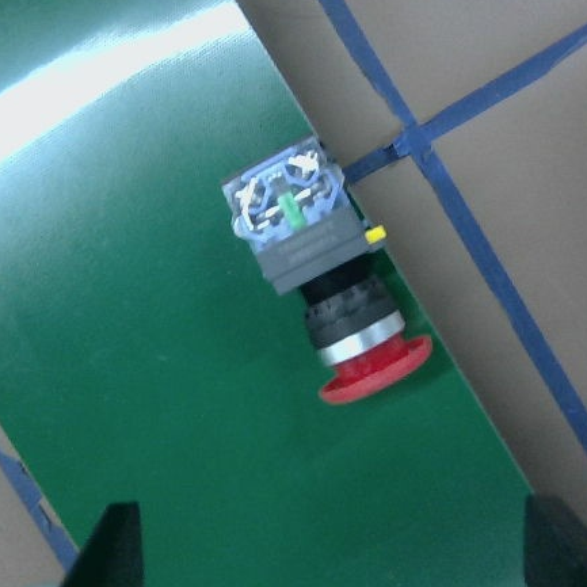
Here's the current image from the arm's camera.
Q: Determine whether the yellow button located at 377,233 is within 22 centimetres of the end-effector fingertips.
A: yes
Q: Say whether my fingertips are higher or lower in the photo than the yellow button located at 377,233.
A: lower
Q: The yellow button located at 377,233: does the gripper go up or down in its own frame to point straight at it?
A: up
